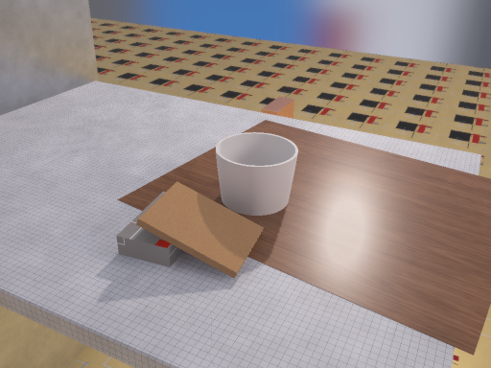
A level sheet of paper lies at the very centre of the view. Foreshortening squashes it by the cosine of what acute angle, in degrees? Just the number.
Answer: 61
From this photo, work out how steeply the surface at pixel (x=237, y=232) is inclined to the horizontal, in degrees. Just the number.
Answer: 19
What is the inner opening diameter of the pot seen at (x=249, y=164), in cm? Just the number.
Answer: 11.3
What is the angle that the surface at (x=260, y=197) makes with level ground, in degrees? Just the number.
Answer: 84
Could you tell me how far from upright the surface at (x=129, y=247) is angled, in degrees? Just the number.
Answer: 0
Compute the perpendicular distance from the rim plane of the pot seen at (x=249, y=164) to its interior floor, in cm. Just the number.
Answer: 7.8
